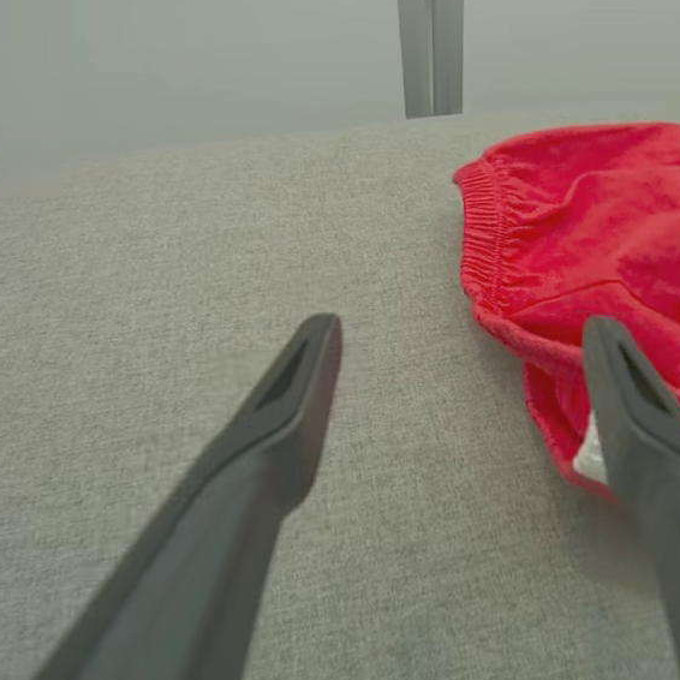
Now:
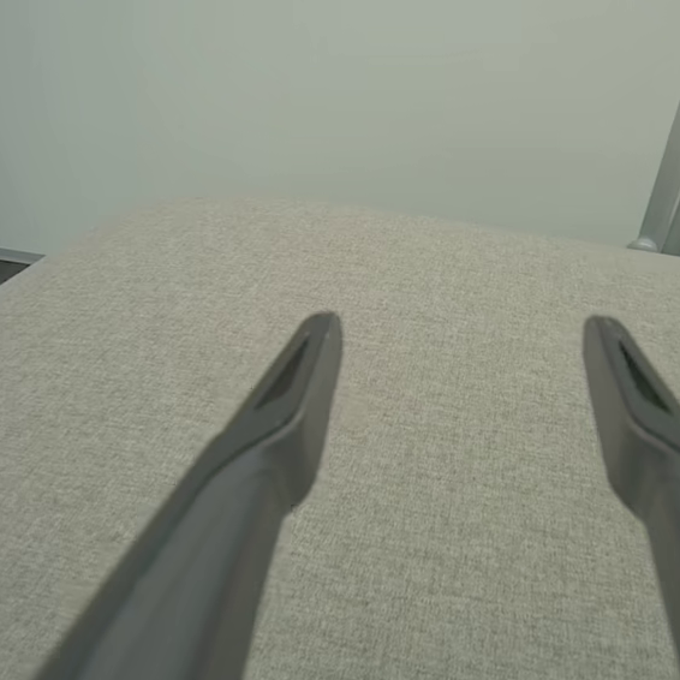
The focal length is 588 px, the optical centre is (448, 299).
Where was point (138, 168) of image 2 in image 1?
out of view
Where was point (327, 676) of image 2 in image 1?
[49, 574]
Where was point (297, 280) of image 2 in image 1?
out of view
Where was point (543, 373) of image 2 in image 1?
[262, 247]
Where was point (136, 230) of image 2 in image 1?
out of view
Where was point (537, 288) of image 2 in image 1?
[259, 177]
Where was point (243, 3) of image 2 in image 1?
out of view
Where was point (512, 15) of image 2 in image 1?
out of view
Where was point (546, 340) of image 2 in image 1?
[265, 219]
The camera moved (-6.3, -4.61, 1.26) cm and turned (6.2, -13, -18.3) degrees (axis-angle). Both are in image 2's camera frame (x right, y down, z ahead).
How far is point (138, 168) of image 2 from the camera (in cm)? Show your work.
Same point in image 1: out of view, so can't triangulate
Depth by eye ≈ 77.4 cm
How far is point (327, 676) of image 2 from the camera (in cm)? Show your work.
Same point in image 1: (49, 574)
Lens distortion: too large to triangulate
Depth by eye ≈ 16.6 cm
